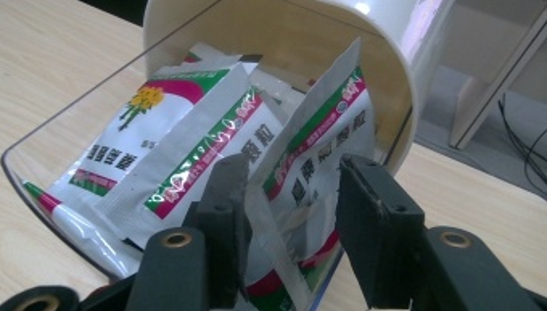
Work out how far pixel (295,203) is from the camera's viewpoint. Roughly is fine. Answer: 12 cm
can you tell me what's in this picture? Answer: a black two-fingered gripper is reaching around a white packet with green and pink stripes, with more like it in a rounded whitish container on a light wood-look surface.
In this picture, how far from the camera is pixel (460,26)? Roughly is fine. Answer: 131 cm
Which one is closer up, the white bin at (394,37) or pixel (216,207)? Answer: pixel (216,207)
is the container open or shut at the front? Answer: it's open at the front, with packets showing.
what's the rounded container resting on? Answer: a light wood-look surface
